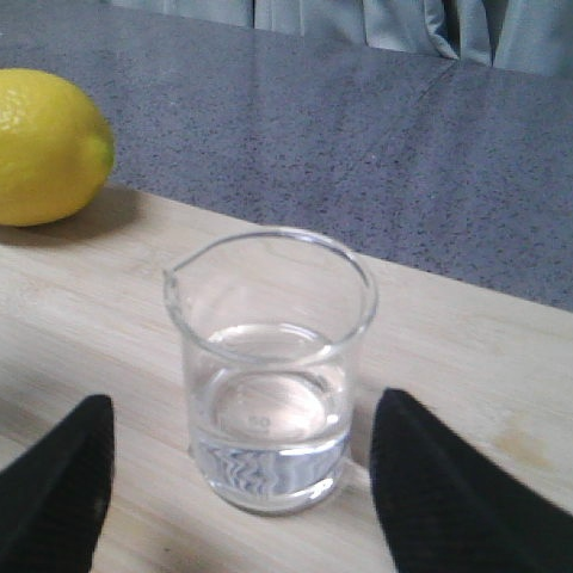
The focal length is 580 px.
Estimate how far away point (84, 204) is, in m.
0.25
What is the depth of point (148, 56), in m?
0.52
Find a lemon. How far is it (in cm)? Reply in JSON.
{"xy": [12, 143], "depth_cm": 22.3}
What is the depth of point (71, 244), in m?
0.26
